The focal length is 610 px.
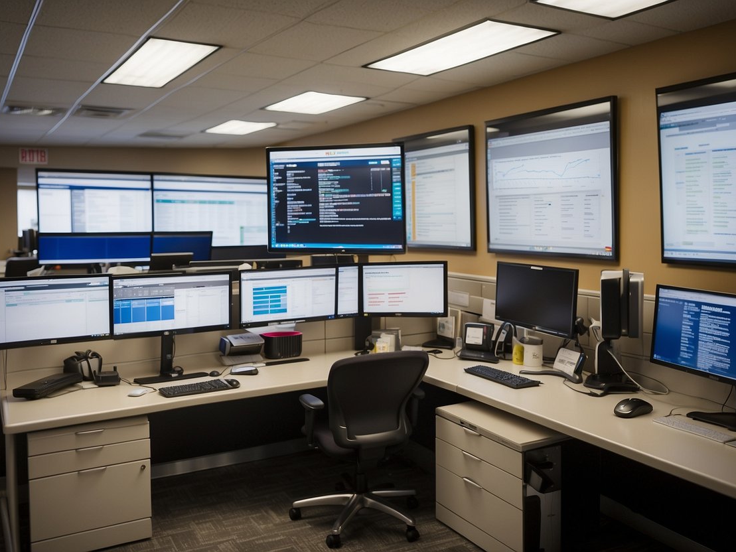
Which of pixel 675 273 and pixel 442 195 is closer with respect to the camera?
pixel 675 273

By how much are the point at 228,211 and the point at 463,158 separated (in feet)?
10.5

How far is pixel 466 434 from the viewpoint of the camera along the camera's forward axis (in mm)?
2601

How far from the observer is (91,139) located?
7167mm

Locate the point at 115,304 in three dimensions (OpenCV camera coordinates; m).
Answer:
(-1.16, 0.13, 2.77)

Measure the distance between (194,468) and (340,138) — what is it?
403 cm

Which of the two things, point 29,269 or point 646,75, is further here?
point 29,269

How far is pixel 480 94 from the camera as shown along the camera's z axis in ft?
14.7

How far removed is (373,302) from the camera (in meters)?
3.40

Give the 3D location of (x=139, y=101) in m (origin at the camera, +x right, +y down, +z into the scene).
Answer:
(-1.86, -1.41, 4.89)

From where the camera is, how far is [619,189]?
3.44 meters

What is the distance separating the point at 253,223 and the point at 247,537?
4.76 meters

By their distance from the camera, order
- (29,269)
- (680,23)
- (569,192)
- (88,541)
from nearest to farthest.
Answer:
(88,541)
(680,23)
(569,192)
(29,269)

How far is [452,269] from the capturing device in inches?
194

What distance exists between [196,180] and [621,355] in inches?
200

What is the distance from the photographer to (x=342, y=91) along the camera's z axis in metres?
4.54

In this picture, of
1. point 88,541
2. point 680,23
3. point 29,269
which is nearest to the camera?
point 88,541

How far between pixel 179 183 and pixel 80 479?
4.65 metres

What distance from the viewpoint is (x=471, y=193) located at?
4.55 metres

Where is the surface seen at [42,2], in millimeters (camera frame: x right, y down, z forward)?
(-1433, -1201, 2640)

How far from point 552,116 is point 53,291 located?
2.99 metres

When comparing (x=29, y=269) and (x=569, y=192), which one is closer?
(x=569, y=192)

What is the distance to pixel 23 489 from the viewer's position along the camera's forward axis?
2.98m
